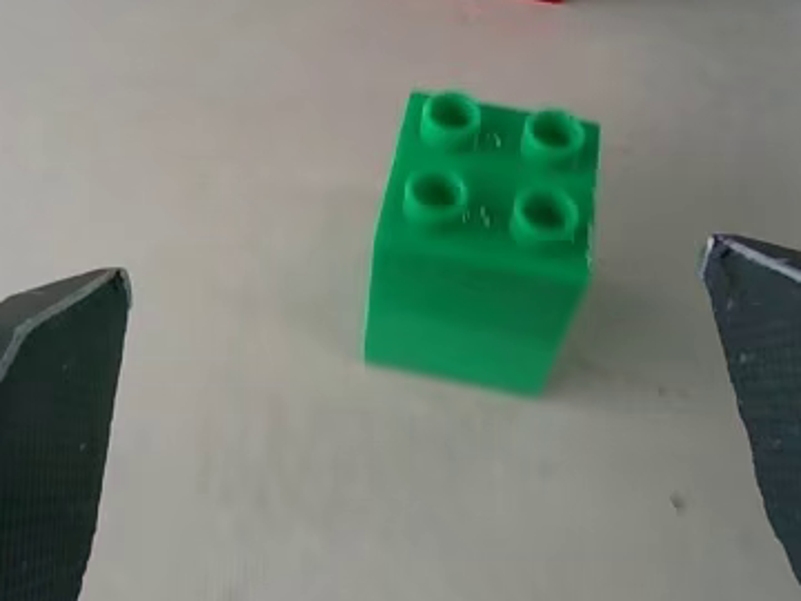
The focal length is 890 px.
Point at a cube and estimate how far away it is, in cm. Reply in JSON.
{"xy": [479, 279], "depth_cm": 12.6}
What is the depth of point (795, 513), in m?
0.08
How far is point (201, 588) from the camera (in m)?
0.12
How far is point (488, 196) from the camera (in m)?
0.13
